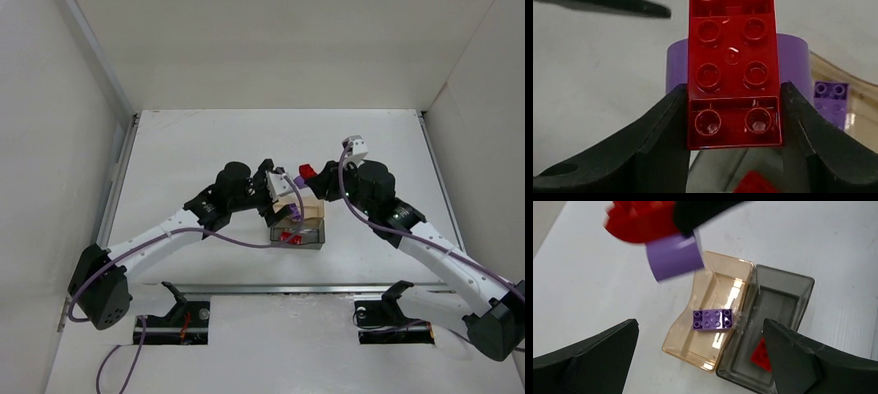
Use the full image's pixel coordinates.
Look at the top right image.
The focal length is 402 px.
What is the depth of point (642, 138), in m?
0.094
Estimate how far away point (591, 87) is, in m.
0.493
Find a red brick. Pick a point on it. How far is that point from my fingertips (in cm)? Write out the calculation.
Where the fingertips would meet: pixel (737, 92), depth ~ 14.9 cm
Red brick: pixel (731, 53), depth ~ 13.6 cm
Ahead = object depth - fingertip depth = 13.6 - 14.9 = -1.3 cm
Right of the fingertips ~ -0.1 cm
Down from the fingertips ~ -1.5 cm
Distance = sqrt(ahead**2 + right**2 + down**2) = sqrt((-1.3)**2 + (-0.1)**2 + (-1.5)**2) = 2.0 cm
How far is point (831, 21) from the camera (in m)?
0.396
